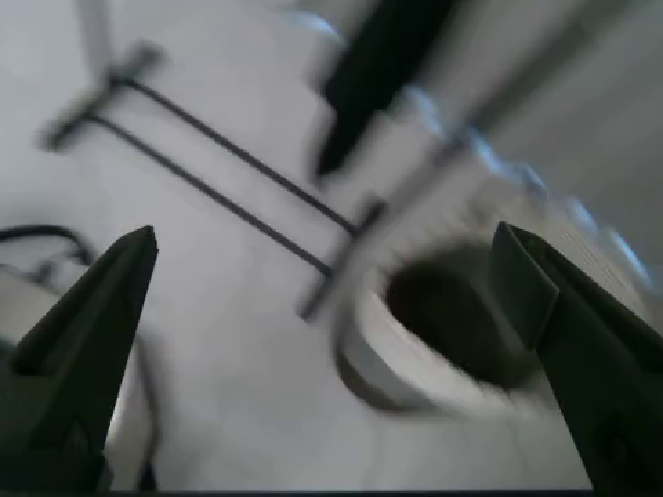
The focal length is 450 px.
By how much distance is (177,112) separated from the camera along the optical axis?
1100 mm

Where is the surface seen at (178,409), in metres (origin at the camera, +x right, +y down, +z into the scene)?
(-0.311, 0.325, 0.871)

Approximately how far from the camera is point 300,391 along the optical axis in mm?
971

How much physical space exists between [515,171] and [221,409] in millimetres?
1107

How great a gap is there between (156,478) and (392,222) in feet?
2.665

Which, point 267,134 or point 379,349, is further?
point 267,134

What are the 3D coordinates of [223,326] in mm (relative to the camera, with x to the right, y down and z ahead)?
(-241, 170, 959)

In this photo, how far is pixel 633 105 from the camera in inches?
45.00

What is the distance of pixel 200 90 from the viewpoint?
3.768ft

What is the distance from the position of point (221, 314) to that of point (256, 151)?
0.438m

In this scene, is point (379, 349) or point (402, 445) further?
point (402, 445)

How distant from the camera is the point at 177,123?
3.577 feet

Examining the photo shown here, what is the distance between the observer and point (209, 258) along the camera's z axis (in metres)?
1.002

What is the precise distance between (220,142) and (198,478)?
2.527 ft

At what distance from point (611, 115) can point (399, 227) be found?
0.595 metres

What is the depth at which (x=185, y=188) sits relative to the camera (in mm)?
1040

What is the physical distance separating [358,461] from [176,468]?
1.260 ft

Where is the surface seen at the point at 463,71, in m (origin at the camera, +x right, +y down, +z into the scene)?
(0.347, -0.476, 1.223)

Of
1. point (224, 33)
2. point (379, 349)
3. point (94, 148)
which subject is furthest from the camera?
point (224, 33)

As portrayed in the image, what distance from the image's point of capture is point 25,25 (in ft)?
3.386

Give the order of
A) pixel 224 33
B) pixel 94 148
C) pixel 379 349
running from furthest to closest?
pixel 224 33
pixel 94 148
pixel 379 349

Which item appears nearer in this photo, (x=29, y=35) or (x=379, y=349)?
(x=379, y=349)

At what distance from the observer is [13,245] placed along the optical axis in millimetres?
858
